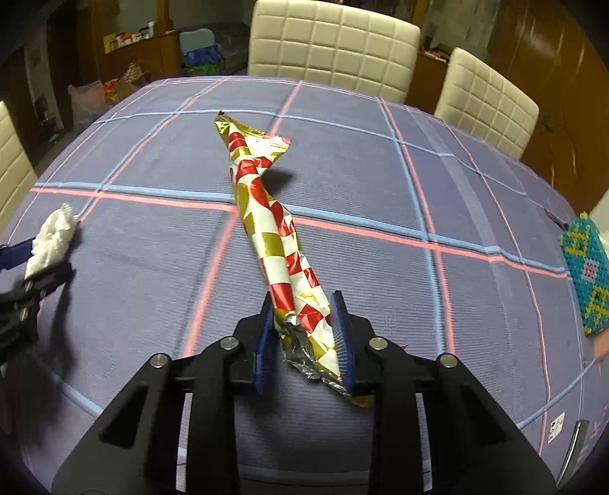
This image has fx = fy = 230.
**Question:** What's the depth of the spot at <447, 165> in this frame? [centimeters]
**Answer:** 26.0

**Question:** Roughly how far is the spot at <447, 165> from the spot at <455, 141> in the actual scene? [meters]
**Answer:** 0.124

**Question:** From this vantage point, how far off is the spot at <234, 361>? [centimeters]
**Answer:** 7.1

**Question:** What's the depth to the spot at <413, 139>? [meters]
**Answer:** 0.283

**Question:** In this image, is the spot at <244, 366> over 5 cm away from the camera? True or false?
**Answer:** True

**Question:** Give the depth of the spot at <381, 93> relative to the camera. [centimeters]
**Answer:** 46.5

